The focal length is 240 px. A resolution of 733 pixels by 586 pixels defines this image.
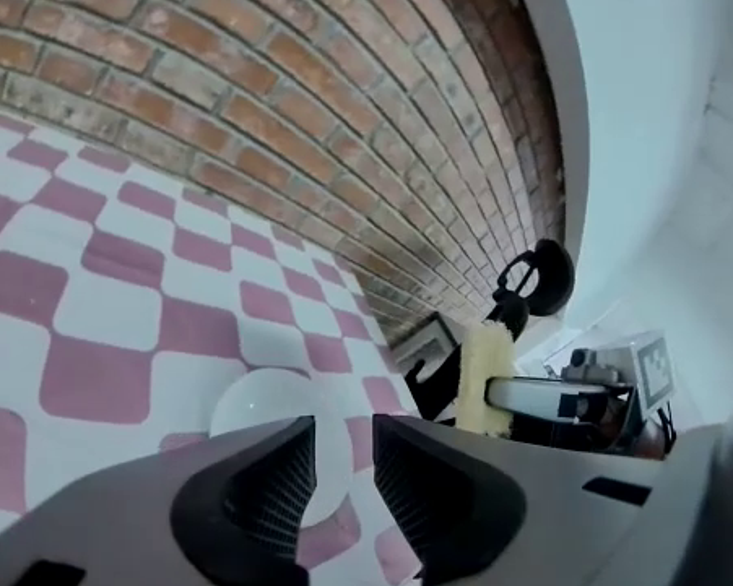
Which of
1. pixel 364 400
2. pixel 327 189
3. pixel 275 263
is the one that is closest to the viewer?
pixel 364 400

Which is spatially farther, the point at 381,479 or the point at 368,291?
the point at 368,291

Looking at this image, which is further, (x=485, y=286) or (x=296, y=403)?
(x=485, y=286)

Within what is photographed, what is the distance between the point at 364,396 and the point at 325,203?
0.385 m

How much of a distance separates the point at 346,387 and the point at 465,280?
81.0 cm

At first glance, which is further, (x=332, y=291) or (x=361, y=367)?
(x=332, y=291)

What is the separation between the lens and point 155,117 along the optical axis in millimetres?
247

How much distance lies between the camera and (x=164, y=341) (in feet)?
0.591

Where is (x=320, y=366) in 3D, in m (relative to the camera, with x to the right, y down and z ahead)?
(-0.061, 0.100, 0.321)

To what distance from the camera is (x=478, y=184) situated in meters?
0.618

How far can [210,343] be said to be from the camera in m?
0.217

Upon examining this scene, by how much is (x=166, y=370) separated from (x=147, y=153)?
0.364m

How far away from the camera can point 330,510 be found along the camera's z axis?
188mm

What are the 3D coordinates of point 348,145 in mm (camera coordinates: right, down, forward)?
(-30, -279, 421)

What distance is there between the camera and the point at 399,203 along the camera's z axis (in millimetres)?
573

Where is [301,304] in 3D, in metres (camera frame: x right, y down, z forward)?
(-0.103, 0.018, 0.380)

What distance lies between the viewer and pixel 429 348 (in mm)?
1089

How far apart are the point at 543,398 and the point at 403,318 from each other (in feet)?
2.855

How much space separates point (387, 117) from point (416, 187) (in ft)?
0.609

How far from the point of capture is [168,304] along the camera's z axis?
204 mm

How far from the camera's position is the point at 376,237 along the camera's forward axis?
0.629 metres

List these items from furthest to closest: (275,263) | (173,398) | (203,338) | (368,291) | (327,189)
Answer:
1. (368,291)
2. (327,189)
3. (275,263)
4. (203,338)
5. (173,398)

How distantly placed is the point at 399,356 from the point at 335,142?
989mm
